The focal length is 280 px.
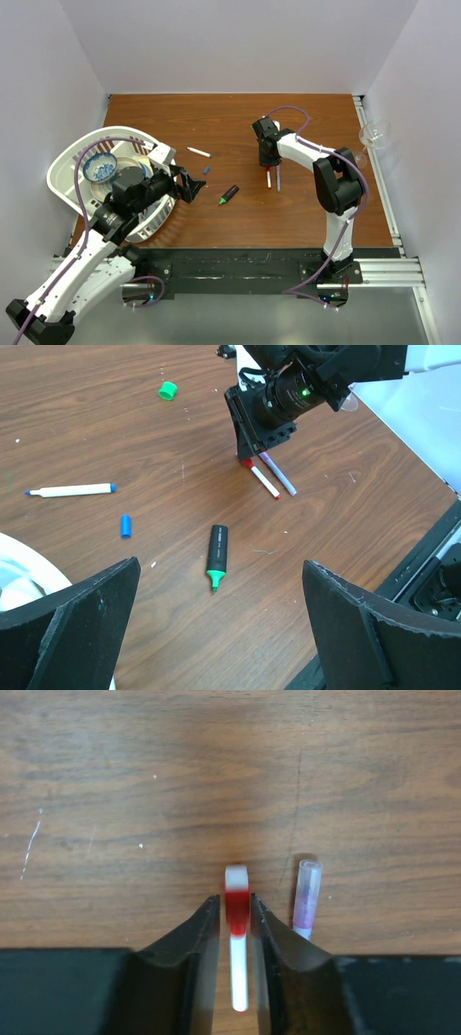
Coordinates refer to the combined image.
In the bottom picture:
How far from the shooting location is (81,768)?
13.5cm

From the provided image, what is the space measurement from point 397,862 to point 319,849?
0.048 meters

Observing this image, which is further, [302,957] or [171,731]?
[171,731]

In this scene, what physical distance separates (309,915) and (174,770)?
10.6cm

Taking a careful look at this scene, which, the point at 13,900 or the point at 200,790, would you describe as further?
the point at 13,900

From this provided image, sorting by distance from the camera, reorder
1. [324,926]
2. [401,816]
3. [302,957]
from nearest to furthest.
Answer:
[302,957] < [401,816] < [324,926]

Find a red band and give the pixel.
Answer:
(237, 906)

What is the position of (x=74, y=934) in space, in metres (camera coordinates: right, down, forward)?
(-0.100, 0.042, 0.173)

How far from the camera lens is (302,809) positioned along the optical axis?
5.79 inches

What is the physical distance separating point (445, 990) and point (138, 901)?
0.156 meters

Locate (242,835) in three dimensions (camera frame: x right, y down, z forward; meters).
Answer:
(0.003, -0.017, 0.152)

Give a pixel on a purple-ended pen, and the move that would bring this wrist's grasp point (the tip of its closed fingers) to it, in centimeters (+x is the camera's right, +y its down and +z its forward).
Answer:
(308, 895), offset (4.1, -0.2, 0.7)

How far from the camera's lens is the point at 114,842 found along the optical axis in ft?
0.494

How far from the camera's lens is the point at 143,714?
0.127m

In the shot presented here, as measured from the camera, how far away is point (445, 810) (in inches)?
5.92

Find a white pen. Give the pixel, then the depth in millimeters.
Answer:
(237,971), 172 millimeters

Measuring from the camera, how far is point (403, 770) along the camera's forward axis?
0.141 metres

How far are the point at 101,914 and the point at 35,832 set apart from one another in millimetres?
56

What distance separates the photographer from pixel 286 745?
13.5cm

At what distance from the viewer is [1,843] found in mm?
149
